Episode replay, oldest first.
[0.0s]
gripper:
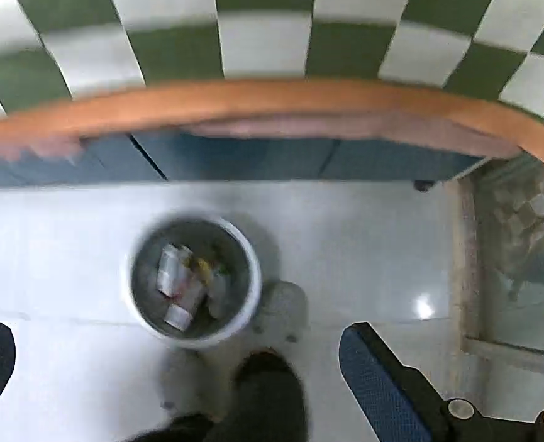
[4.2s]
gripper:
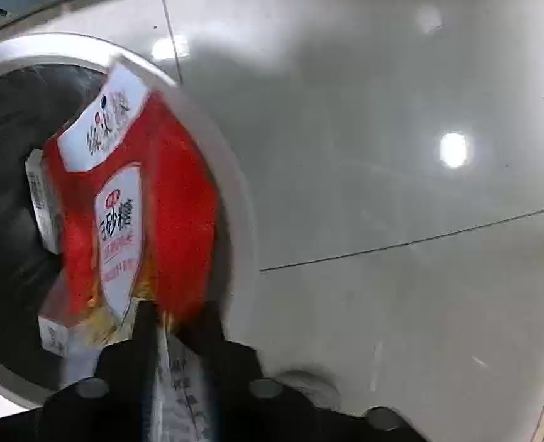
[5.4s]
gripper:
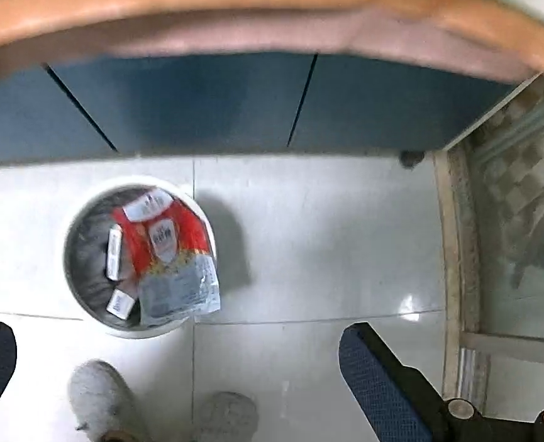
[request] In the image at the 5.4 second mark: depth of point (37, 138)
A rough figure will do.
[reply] That's 62 centimetres.
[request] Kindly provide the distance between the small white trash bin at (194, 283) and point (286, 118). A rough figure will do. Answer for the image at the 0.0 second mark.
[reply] ~48 centimetres
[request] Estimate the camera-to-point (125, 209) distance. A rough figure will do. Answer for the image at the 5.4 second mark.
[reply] The camera is 61 centimetres from point (125, 209).
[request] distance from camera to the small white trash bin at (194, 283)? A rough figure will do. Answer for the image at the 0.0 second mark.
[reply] 80 centimetres.
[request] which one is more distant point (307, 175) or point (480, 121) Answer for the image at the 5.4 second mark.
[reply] Point (307, 175) is further.
